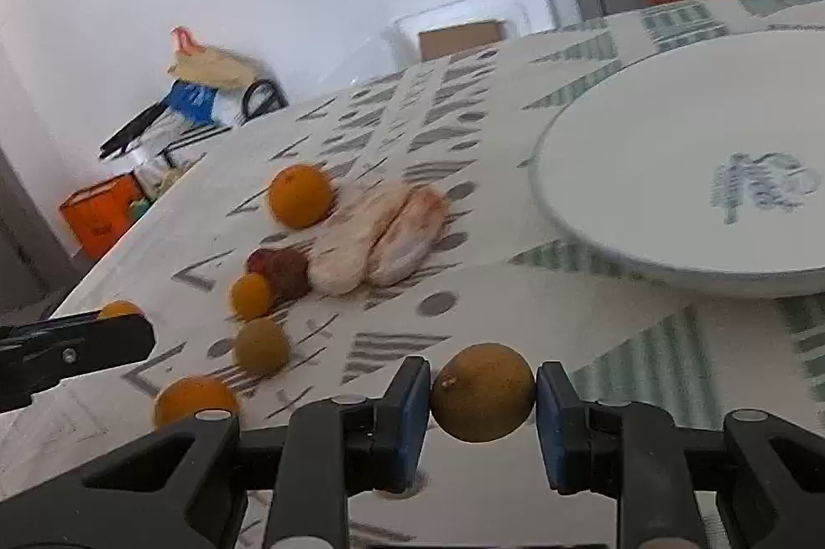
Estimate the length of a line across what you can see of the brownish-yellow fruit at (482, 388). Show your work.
Actual size ≈ 2.1 cm
Edges: (482, 344), (482, 442)
Apparent size = 442 − 344 = 98 px
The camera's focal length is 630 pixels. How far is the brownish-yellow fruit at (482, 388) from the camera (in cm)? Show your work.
Distance from the camera = focal length × actual size / apparent size = 630 × 2.1 / 98 = 13.5 cm
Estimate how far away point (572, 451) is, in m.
0.094
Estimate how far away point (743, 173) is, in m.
0.274
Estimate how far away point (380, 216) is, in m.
0.328
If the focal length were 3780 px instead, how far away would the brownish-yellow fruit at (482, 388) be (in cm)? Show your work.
Distance from the camera = focal length × actual size / apparent size = 3780 × 2.1 / 98 = 81.0 cm
